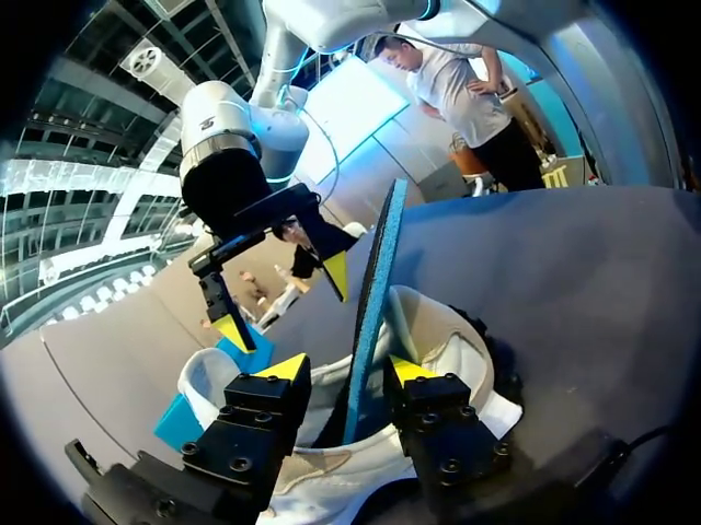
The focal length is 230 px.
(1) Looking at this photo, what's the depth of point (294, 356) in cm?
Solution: 49.9
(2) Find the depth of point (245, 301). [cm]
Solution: 221.0
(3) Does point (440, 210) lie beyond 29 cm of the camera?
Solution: yep
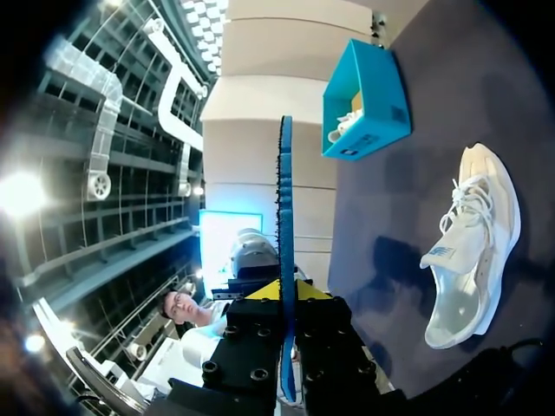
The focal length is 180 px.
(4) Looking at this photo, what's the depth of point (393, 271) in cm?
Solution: 40.9
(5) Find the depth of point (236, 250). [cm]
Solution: 32.6
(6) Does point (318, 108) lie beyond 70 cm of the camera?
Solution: yep
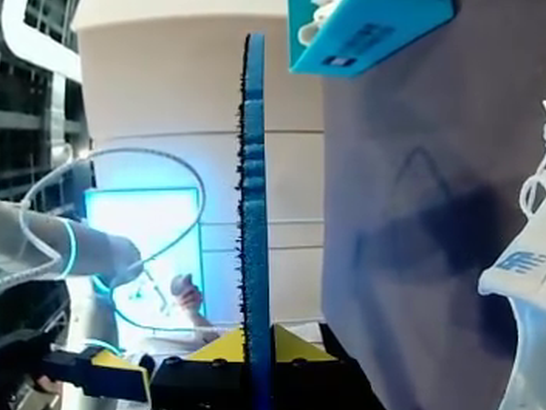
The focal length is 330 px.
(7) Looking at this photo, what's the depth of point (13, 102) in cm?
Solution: 392.5
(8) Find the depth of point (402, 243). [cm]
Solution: 50.3
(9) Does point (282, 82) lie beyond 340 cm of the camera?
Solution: nope
